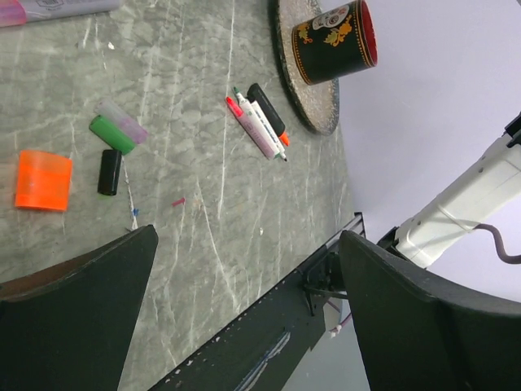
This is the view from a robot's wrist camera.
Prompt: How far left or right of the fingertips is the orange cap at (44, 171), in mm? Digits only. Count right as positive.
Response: -114

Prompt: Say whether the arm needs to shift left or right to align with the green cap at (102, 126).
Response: left

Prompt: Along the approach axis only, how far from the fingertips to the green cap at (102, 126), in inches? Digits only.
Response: 4

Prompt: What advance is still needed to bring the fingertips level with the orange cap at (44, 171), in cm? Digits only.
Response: 4

